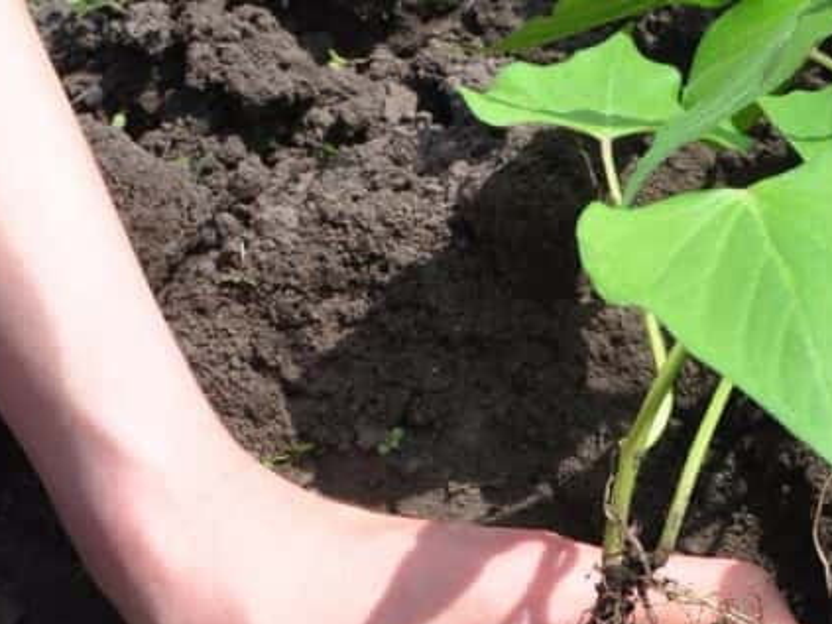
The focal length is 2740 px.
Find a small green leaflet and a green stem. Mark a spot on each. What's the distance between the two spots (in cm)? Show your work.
Small green leaflet: pixel (787, 290), depth ≈ 49.8 cm
Green stem: pixel (634, 459), depth ≈ 56.9 cm
Offset in the image plane ≈ 3.9 cm
Depth offset = 56.9 - 49.8 = 7.1 cm
Distance = √(offset in the image plane² + depth offset²) = √(3.9² + 7.1²) = 8.1 cm
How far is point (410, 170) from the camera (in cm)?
69.9
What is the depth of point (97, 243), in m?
0.640
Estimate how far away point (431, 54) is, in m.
0.722
